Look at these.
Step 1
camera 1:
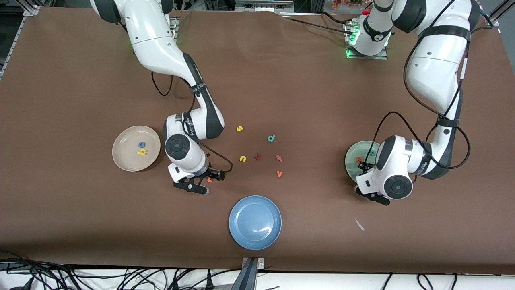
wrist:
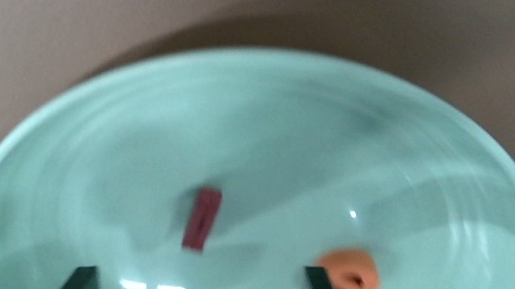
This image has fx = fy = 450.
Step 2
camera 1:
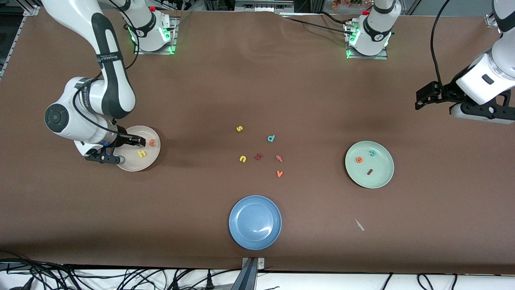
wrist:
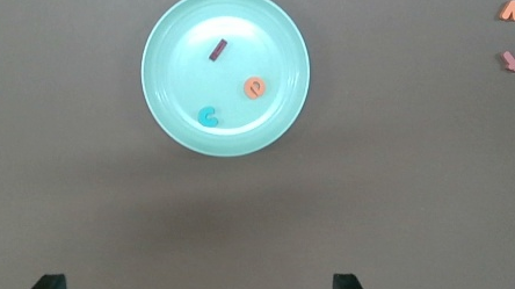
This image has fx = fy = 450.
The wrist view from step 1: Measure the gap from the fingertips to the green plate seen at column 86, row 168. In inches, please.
2.4
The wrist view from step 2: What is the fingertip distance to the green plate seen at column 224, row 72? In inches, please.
15.6
